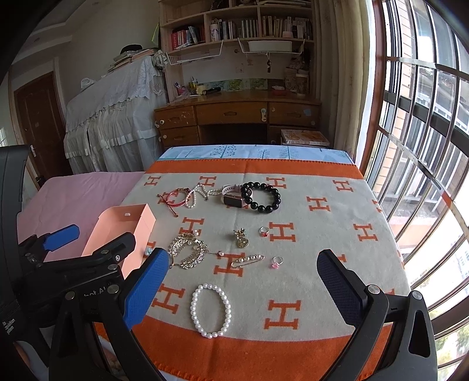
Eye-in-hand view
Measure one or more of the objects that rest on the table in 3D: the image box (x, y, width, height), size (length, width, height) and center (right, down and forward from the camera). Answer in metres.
- black bead bracelet: [241, 182, 40, 31]; [0.084, 0.079, 0.023]; [0.054, 0.010, 0.371] m

